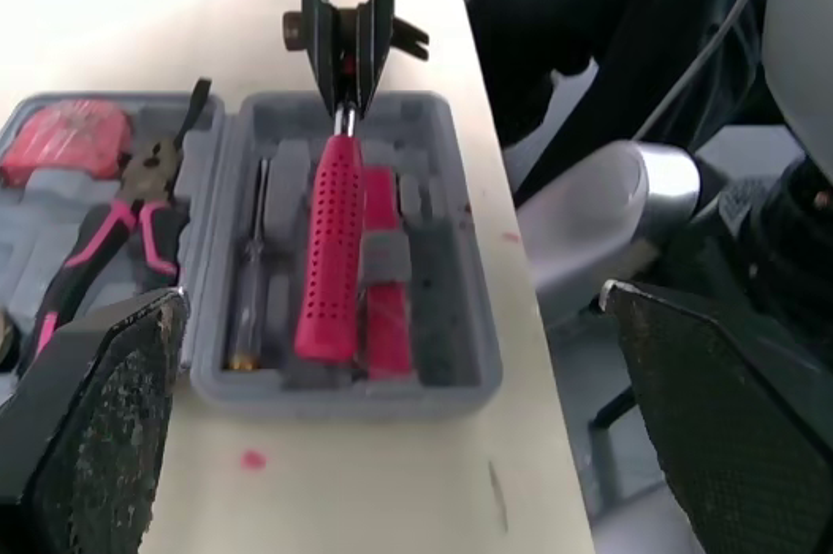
To grasp the pink-handled screwdriver at column 327, row 328, what opening width is needed, in centimeters? A rough figure will do. Answer: 2 centimetres
Tell me the distance from the viewpoint to the pink-handled screwdriver at column 327, row 328. In centimeters, please. A rough figure will do. Answer: 23 centimetres
Length of the straight line joining the pink-handled screwdriver at column 327, row 328 and the pliers at column 143, row 209, in centimeters? A rough figure will do. Answer: 12 centimetres
